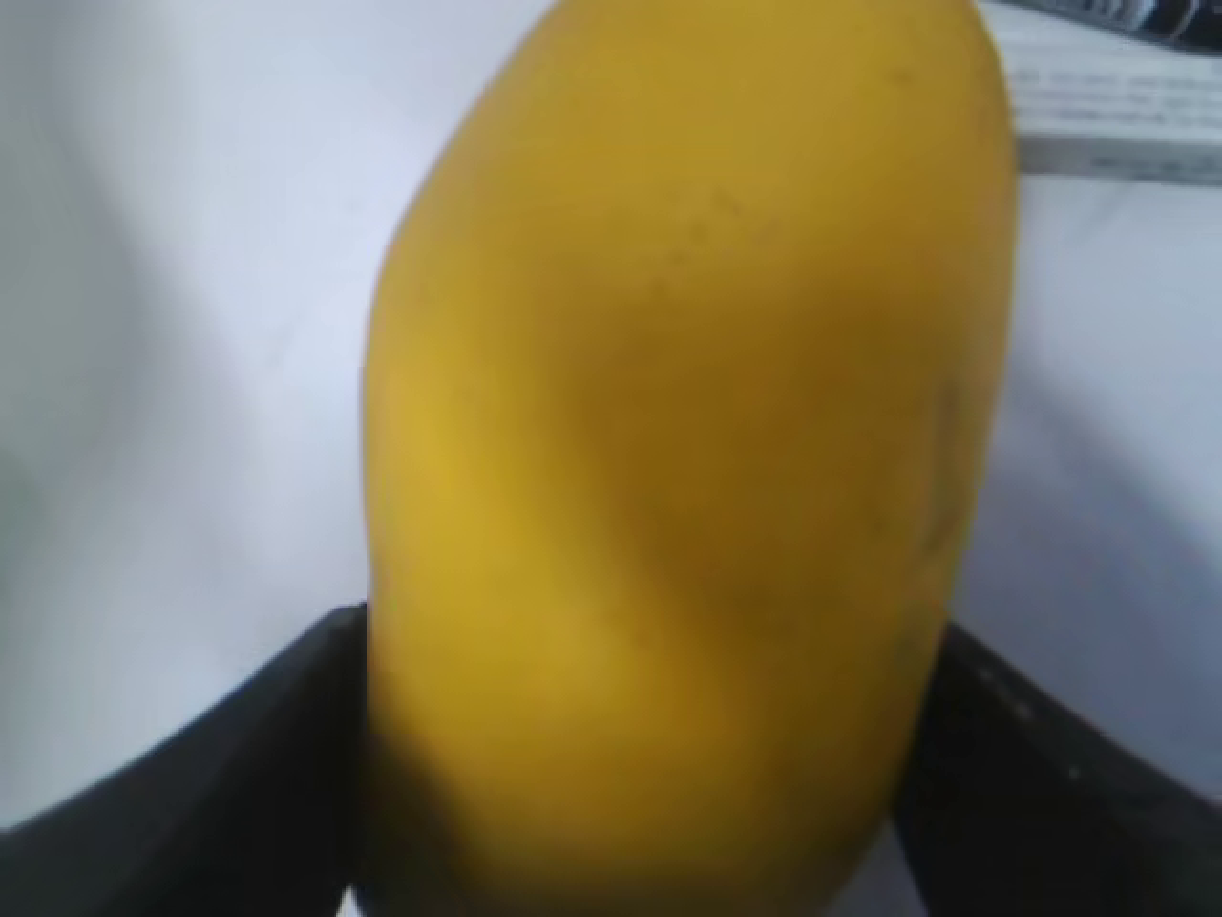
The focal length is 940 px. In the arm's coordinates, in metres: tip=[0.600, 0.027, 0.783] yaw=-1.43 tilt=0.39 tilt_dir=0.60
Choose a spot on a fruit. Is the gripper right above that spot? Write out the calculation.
Fruit: at (650, 767)
Where the gripper would land: (632, 701)
Gap right in the image ≈ 0.008 m
Gap up in the image ≈ 0.010 m (as if seen from straight overhead; perspective puts the point's pixel below the landing spot)
Image right, in the arm's axes = (cos(yaw), sin(yaw)) = (cos(-1.43), sin(-1.43)) = (0.140, -0.990)
Image up, in the arm's axes = (-sin(yaw), cos(yaw)) = (0.990, 0.140)
Move = gap right * image right + gap up * image up = 0.008 * (0.140, -0.990) + 0.010 * (0.990, 0.140) = (0.011, -0.007) m
Target = tip + move = (0.600, 0.027) + (0.011, -0.007) = (0.611, 0.020) m
Length of the move = sqrt(0.011^2 + (-0.007)^2) = 0.013 m
Lined up (within 0.02 m)? 0.013 < 0.02, so yes
